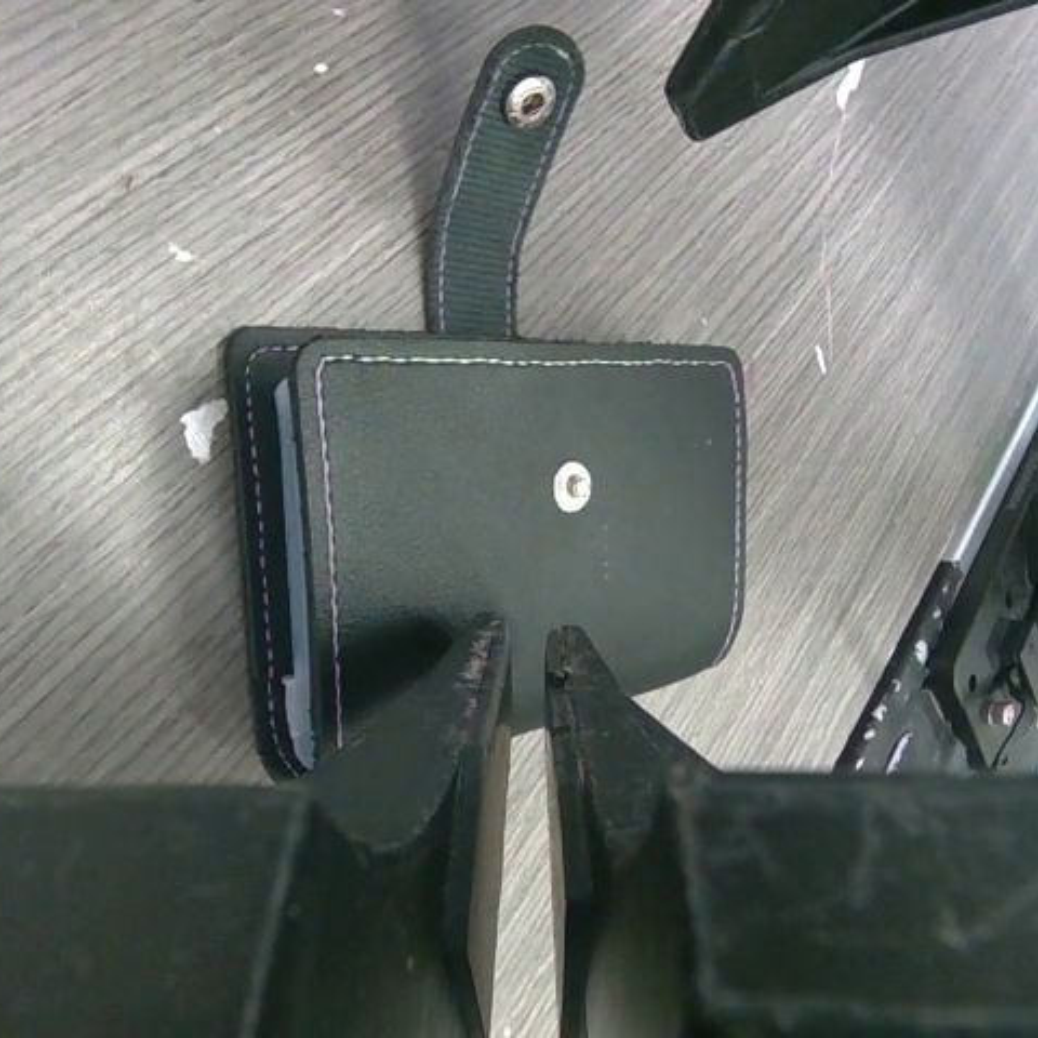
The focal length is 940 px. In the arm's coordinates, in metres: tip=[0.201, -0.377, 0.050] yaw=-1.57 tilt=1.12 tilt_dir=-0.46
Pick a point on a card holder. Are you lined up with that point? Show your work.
Card holder: at (520, 509)
Spot straight below the gripper: (403, 629)
Offset right in the picture ≈ 0.006 m
Offset up in the picture ≈ 0.021 m
Picture right, in the arm's axes = (cos(yaw), sin(yaw)) = (cos(-1.57), sin(-1.57)) = (0.001, -1.000)
Picture up, in the arm's axes = (-sin(yaw), cos(yaw)) = (1.000, 0.001)
Move = offset right × picture right + offset up × picture up = 0.006 × (0.001, -1.000) + 0.021 × (1.000, 0.001) = (0.021, -0.006) m
Goal = tip + move = (0.201, -0.377) + (0.021, -0.006) = (0.222, -0.383) m
Length of the move = √(0.021² + (-0.006)²) = 0.022 m
Lined up (within 0.02 m)? 0.022 ≥ 0.02, so no
